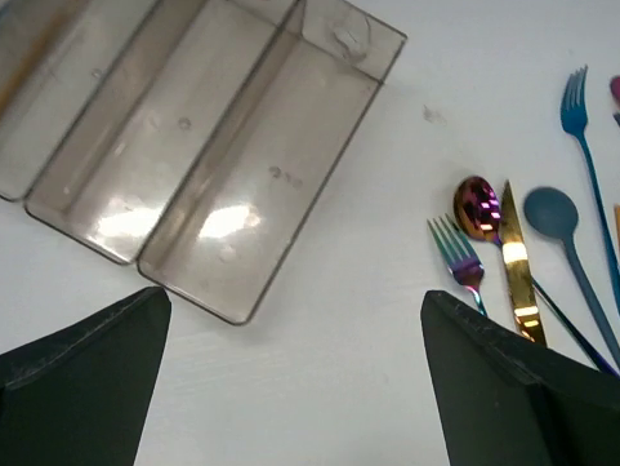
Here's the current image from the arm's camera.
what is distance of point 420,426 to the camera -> Seen from the camera, point 420,426 lies at a depth of 0.358 meters.
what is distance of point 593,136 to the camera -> Seen from the camera, point 593,136 lies at a depth of 0.413 meters.
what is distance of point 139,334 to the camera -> Seen from the camera, point 139,334 lies at a depth of 0.127 meters.
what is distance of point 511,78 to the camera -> Seen from the camera, point 511,78 lies at a depth of 0.416 meters.
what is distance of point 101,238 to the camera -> Seen from the camera, point 101,238 lies at a depth of 0.362 meters.
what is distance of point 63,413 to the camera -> Seen from the camera, point 63,413 lies at a depth of 0.089 meters.
